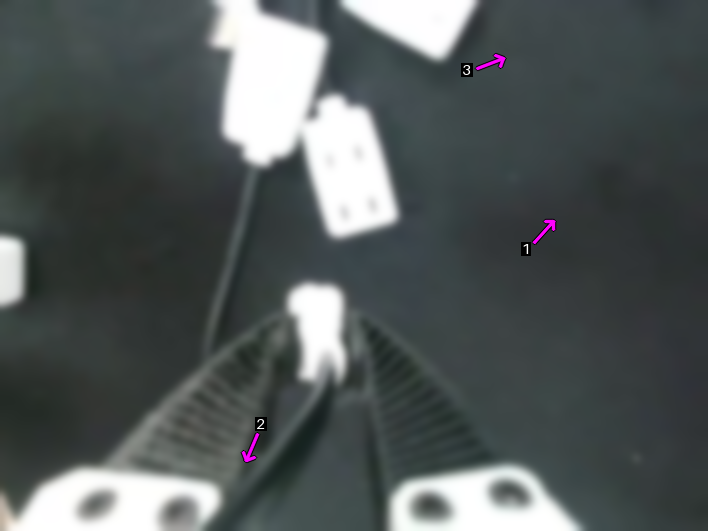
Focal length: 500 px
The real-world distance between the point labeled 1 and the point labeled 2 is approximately 18.5 centimeters.
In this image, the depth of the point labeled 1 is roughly 22.6 centimeters.
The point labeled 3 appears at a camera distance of 21.1 centimeters.
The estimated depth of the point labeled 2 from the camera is 8.5 centimeters.
